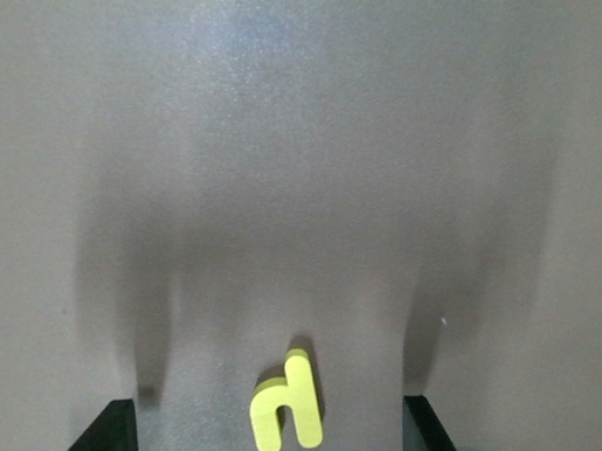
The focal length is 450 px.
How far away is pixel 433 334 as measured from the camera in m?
0.15

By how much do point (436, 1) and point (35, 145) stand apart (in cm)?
13.6

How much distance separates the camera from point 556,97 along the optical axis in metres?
0.15

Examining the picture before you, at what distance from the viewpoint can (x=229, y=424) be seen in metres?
0.16

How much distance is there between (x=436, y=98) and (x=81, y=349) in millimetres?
145

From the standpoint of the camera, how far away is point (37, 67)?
0.468ft

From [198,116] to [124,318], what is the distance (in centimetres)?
7.2

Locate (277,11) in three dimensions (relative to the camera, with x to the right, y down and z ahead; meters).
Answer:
(-0.007, -0.067, 0.143)

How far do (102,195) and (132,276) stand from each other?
0.093ft

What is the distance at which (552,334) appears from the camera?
0.514 feet

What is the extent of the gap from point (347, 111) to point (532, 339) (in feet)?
0.33

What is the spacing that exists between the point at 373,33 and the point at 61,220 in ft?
0.39

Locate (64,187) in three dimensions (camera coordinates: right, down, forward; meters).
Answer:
(-0.077, -0.012, 0.147)

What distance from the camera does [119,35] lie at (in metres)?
0.14

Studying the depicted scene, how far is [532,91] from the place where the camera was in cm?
14.8

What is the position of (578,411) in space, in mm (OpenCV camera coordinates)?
(100, 67, 160)

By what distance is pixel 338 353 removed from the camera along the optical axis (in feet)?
0.51

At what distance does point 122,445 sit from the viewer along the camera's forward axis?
134mm
